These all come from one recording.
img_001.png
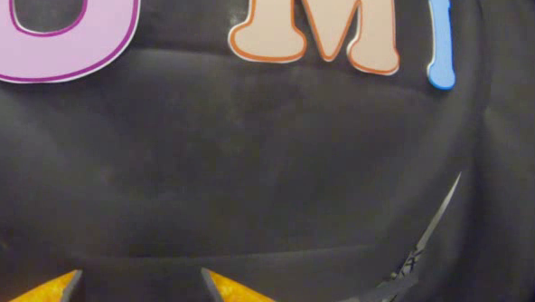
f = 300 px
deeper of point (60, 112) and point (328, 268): point (328, 268)
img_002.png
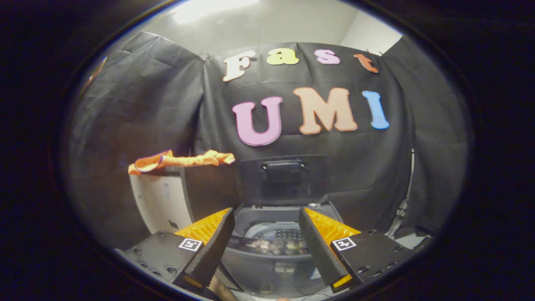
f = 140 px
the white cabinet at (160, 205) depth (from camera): 23.2 cm
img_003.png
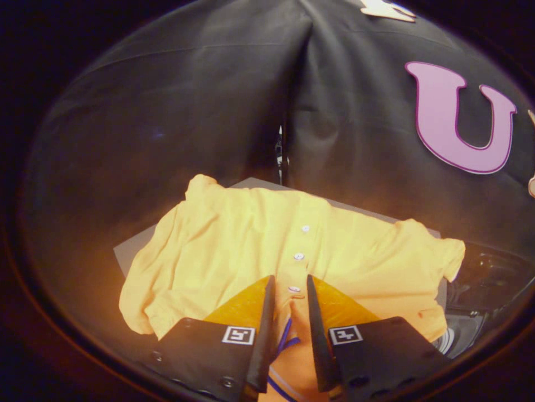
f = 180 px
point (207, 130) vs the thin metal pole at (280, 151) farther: the thin metal pole at (280, 151)
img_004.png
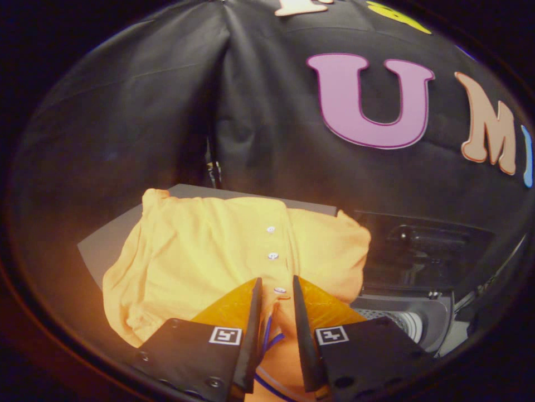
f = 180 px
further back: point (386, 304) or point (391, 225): point (391, 225)
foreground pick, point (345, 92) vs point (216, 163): point (345, 92)
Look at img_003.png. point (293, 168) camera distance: 48.4 cm
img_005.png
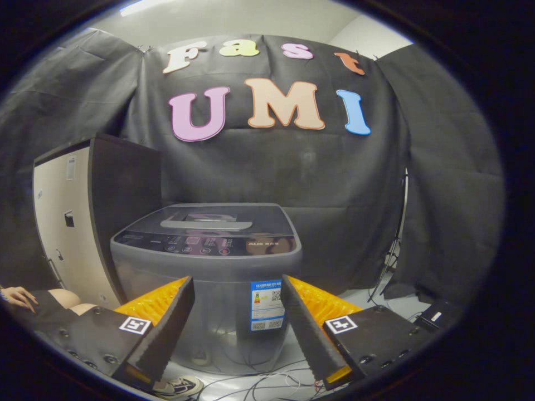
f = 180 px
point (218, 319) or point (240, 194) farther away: point (240, 194)
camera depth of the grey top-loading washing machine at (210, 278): 21.3 cm
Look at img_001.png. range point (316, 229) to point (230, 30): 45.2 cm
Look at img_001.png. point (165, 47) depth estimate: 33.0 cm
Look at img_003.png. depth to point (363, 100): 31.1 cm
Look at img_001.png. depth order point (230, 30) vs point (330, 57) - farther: point (330, 57)
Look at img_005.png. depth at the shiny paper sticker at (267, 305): 23.0 cm
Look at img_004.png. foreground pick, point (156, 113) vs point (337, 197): point (156, 113)
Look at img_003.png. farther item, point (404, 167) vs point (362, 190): point (362, 190)
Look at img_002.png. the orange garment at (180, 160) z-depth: 30.2 cm
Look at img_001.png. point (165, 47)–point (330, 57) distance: 25.0 cm
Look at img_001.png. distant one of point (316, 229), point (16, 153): point (316, 229)
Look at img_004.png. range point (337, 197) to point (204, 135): 41.0 cm
